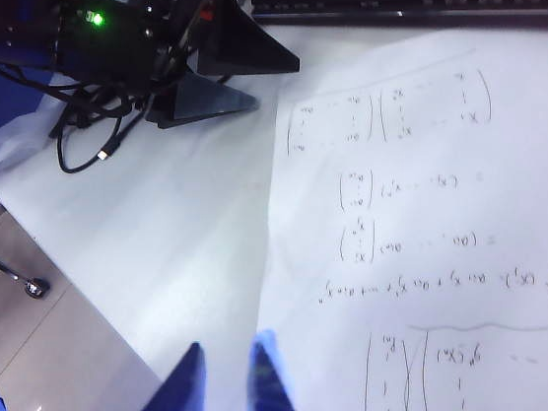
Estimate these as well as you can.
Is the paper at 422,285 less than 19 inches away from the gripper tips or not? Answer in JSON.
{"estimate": true}
